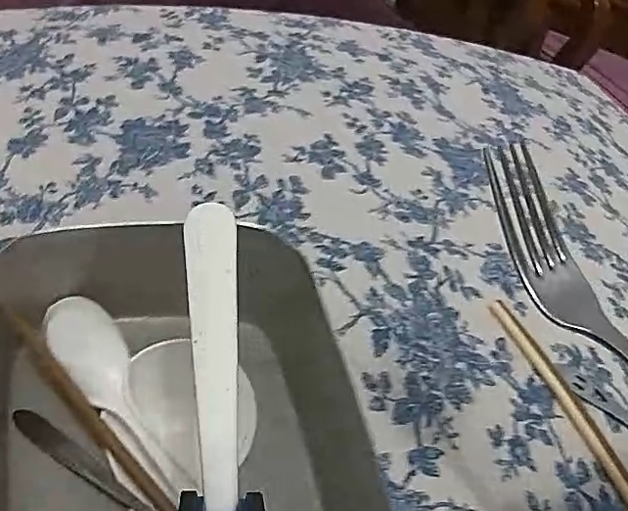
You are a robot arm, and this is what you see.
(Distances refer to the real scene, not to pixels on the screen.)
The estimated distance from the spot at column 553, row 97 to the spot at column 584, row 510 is 51.6 centimetres.
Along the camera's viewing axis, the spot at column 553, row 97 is 63.9 centimetres out.
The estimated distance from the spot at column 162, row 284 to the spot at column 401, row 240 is 15.7 centimetres.
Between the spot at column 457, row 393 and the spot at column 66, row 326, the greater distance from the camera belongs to the spot at column 457, row 393.
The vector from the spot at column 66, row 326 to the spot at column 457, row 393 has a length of 17.9 centimetres.
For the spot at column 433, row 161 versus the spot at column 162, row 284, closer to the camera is the spot at column 162, row 284.
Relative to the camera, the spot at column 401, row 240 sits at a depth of 35.3 centimetres.
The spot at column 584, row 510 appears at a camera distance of 24.3 centimetres.
